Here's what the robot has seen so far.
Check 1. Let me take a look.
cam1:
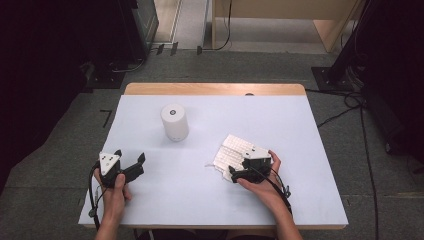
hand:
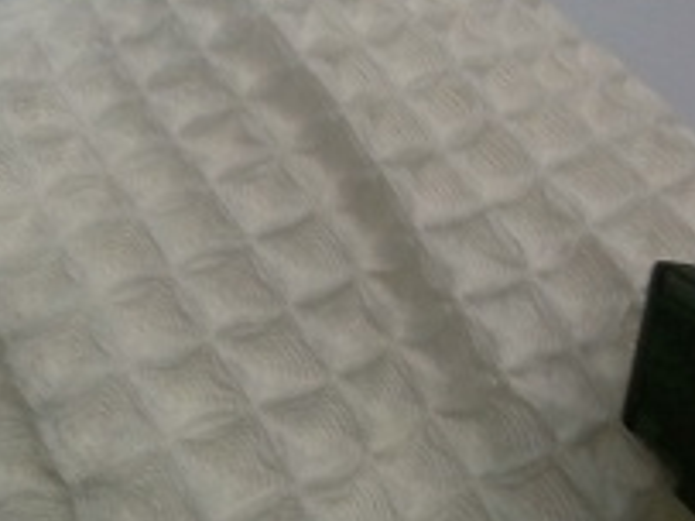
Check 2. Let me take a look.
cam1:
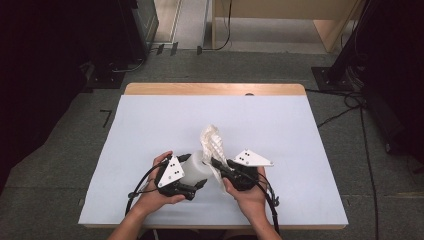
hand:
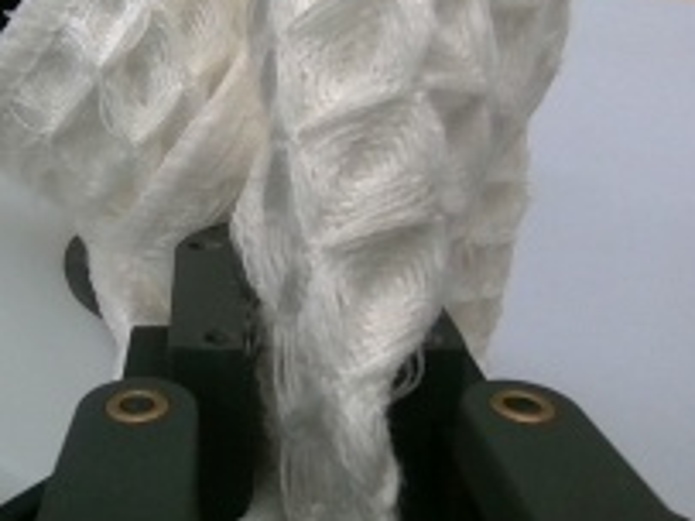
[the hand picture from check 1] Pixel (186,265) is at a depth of 3.9 inches.
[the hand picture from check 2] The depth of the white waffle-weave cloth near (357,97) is 3.1 inches.
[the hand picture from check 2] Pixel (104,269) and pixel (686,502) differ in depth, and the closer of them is pixel (104,269).
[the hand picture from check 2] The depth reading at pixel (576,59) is 14.6 inches.
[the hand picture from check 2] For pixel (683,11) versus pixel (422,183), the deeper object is pixel (683,11).
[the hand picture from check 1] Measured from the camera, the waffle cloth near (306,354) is 3.8 inches away.
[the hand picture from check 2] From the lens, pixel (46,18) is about 3.9 inches away.
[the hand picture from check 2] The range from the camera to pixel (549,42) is 3.7 inches.
